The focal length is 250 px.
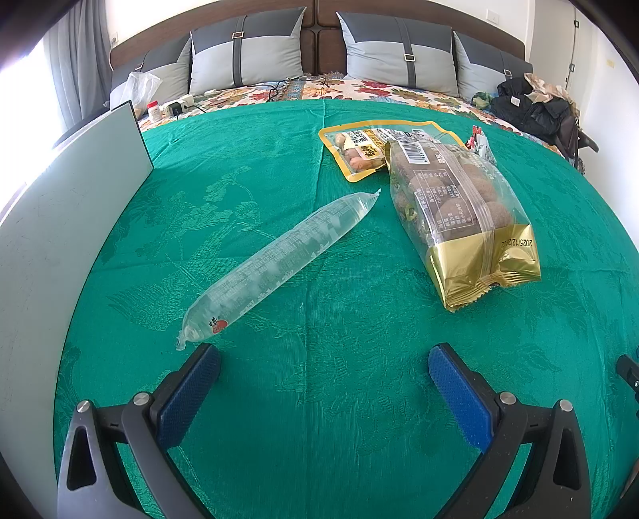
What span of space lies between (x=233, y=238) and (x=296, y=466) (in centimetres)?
14.0

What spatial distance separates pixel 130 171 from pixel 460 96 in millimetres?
1343

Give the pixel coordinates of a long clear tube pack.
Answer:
(280, 264)

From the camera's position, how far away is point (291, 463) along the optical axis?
3.22 inches

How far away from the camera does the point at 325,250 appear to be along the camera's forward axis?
0.469 ft

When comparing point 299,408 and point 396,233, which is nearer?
point 299,408

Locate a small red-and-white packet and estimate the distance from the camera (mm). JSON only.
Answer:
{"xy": [481, 144], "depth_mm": 200}

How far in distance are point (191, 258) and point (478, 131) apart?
0.301m

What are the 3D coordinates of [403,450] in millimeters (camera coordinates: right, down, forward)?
(36, 78, 84)

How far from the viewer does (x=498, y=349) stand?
10.8cm

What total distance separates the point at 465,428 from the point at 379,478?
4.4 centimetres

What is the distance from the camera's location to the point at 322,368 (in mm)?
108

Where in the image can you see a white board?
[60, 240]

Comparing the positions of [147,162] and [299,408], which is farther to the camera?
[147,162]

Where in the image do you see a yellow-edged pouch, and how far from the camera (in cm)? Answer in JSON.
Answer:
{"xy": [356, 148], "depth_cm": 19.7}

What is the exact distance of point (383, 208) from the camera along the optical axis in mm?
175

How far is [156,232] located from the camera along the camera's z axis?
16.6 cm

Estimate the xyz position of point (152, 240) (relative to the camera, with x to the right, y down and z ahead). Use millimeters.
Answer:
(-135, -27, 160)

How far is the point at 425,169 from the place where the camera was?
130 mm

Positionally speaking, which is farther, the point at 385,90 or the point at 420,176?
the point at 385,90

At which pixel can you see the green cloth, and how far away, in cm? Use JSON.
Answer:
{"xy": [320, 399], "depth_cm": 10.0}

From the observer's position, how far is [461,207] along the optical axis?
11.2 cm
